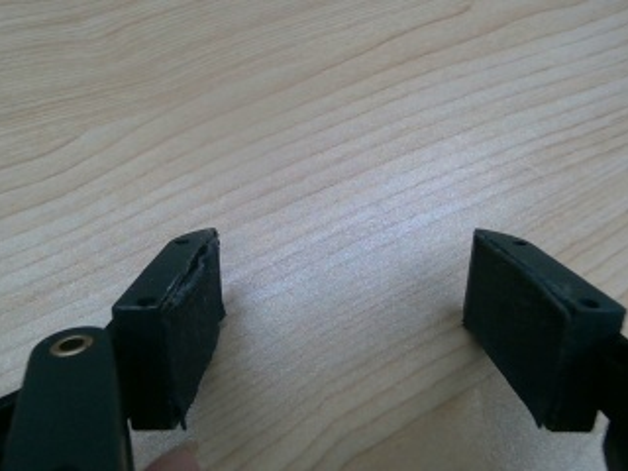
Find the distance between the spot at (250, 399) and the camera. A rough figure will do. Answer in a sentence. Relative to the camera, the spot at (250, 399) sits at a depth of 10 cm.
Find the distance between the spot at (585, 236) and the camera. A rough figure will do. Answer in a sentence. Relative to the camera, the spot at (585, 236) sits at a depth of 12 cm.
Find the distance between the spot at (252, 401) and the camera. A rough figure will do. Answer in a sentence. Relative to the camera, the spot at (252, 401) sits at a depth of 10 cm.
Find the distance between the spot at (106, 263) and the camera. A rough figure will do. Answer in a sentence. Relative to the camera, the spot at (106, 263) sits at a depth of 11 cm.
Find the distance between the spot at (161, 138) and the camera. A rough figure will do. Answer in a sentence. Relative to the camera, the spot at (161, 138) sits at a depth of 13 cm.
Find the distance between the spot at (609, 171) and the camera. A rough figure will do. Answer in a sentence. Relative to the camera, the spot at (609, 171) sits at a depth of 13 cm.
